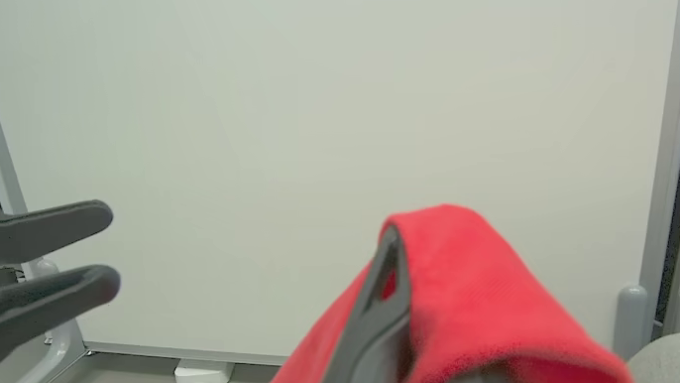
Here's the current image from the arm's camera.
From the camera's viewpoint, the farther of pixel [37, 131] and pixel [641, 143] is pixel [37, 131].
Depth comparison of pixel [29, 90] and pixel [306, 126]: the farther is pixel [29, 90].
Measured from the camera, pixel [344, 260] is 75.1 centimetres away.
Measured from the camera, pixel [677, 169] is 56.6 centimetres away.
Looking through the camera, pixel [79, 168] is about 83.5 centimetres away.
